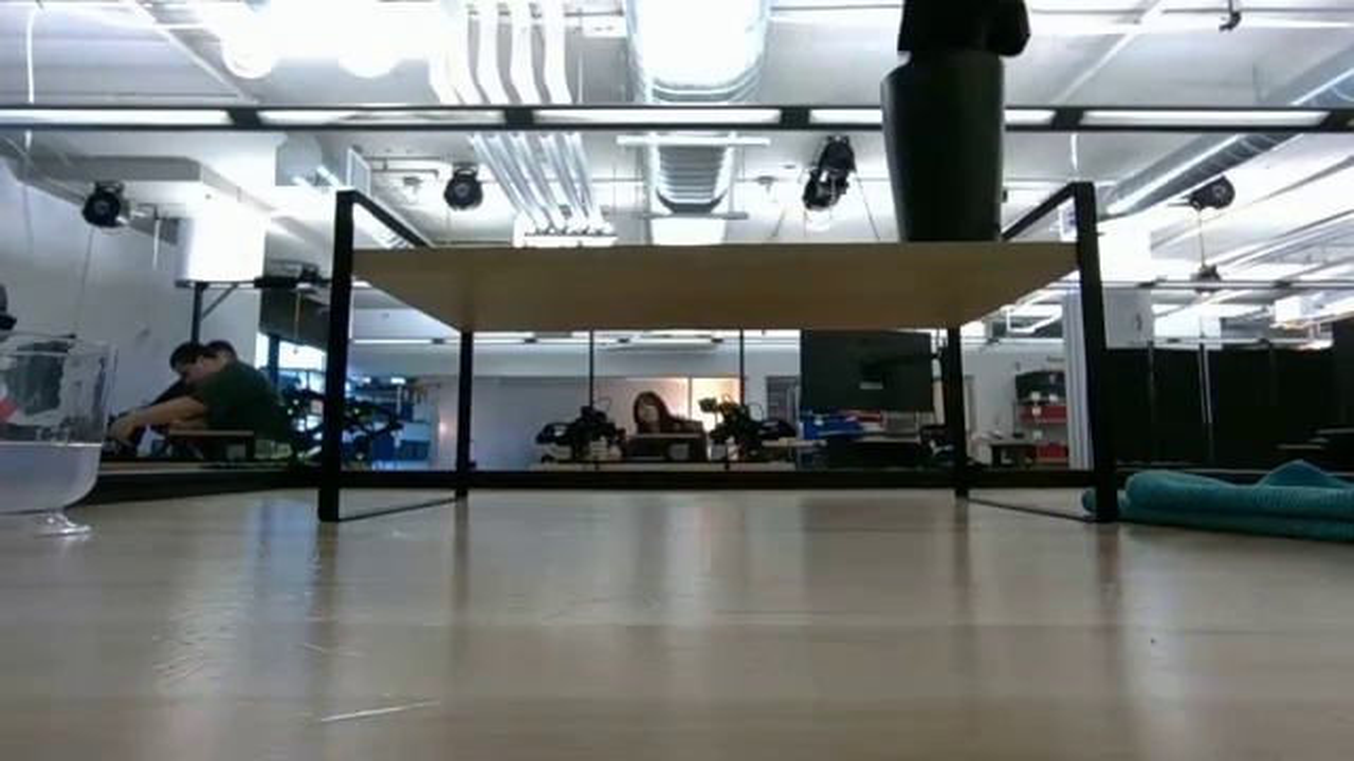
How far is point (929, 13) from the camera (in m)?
0.433
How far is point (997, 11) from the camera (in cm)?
46.8
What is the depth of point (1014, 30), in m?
0.490
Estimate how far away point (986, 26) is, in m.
0.510
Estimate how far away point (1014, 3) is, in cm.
48.0
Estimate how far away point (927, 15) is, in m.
0.433
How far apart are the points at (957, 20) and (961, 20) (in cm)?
0.3
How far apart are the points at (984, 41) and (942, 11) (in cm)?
8.1
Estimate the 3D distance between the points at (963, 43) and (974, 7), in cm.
8.7
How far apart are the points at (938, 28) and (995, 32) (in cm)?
9.4
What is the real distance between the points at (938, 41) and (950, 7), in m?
0.029
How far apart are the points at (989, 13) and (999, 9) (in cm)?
0.9
